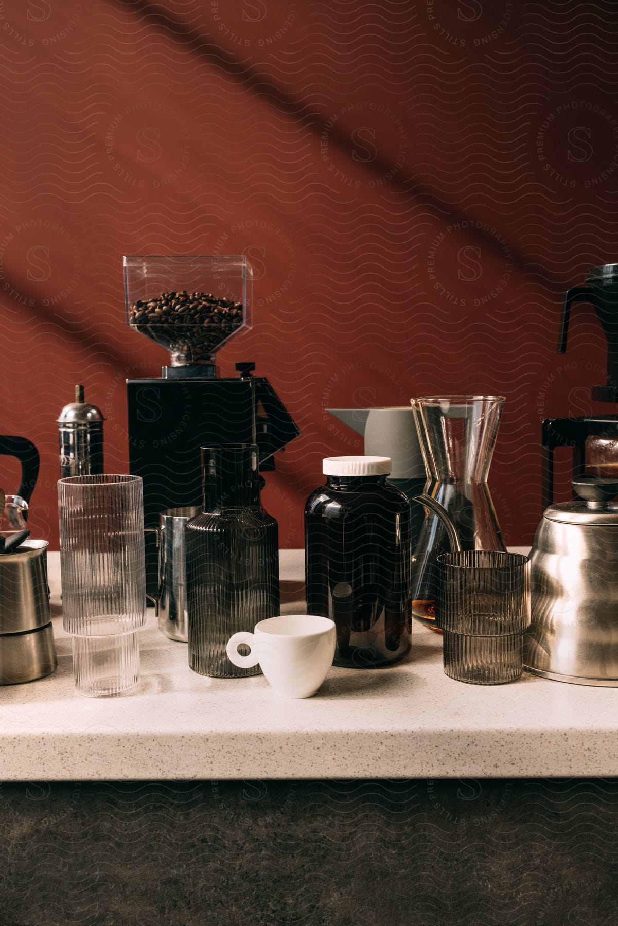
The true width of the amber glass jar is 7.9 cm.
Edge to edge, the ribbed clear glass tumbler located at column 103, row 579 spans 5.9 cm.
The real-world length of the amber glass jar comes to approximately 15.7 cm.
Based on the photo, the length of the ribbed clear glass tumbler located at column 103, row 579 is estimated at 15.8 cm.
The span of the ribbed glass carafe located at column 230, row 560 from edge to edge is 6.8 cm.
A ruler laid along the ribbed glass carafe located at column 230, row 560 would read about 17.3 cm.
